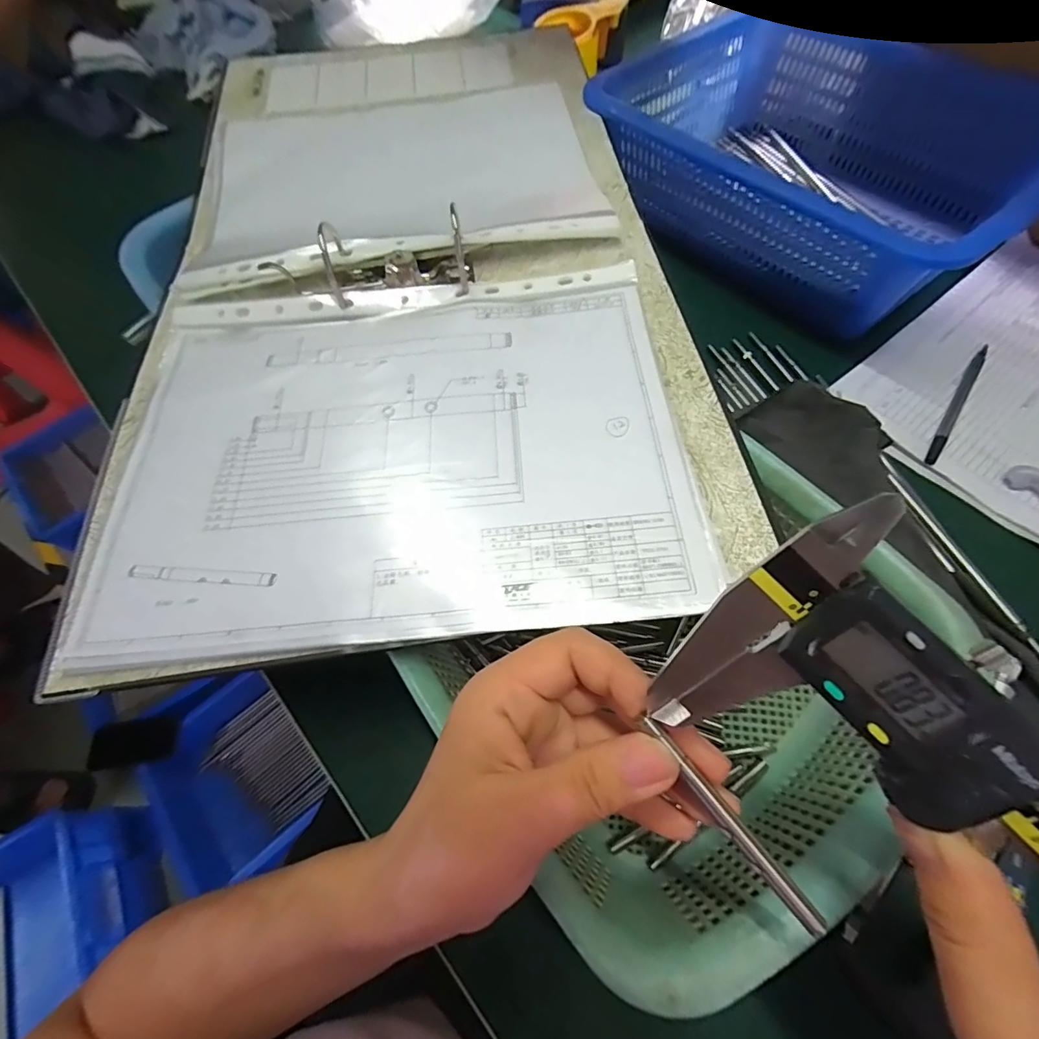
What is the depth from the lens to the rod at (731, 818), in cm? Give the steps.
Opposite edges: (644, 718), (823, 936)
Physical size parallel to the image plane ≈ 8.6 cm
Size in pixels = sqrt((823 - 644)^2 + (936 - 718)^2) = 282 px
Focal length ≈ 490 px
Distance = focal length * physical size / size in pixels = 490 * 8.6 / 282 = 14.9 cm
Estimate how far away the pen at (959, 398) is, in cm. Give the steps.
Opposite edges: (985, 344), (927, 466)
Physical size parallel to the image plane ≈ 10.3 cm
Size in pixels = sqrt((985 - 927)^2 + (466 - 344)^2) = 135 px
Distance = focal length * physical size / size in pixels = 490 * 10.3 / 135 = 37.4 cm
